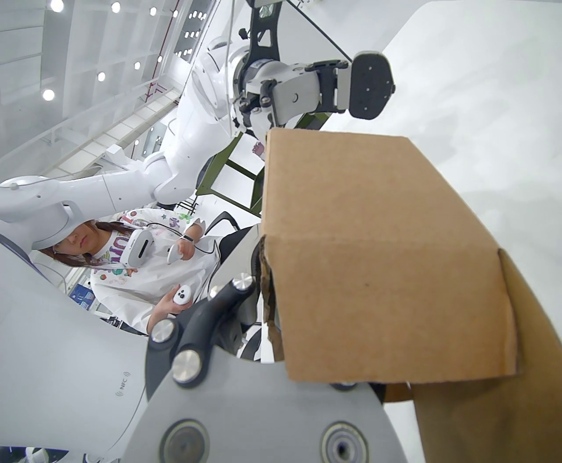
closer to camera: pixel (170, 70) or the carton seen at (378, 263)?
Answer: It looks like the carton seen at (378, 263) is nearer.
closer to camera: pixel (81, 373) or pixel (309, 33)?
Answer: It looks like pixel (81, 373) is nearer.
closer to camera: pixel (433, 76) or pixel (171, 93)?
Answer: It looks like pixel (433, 76) is nearer.
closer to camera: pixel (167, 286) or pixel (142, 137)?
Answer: It looks like pixel (167, 286) is nearer.
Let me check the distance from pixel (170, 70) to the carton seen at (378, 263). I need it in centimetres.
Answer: Somewhere around 785 centimeters.
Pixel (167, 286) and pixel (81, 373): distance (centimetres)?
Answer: I get 53 centimeters.
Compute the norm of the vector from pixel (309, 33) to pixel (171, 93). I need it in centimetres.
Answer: About 677 centimeters.
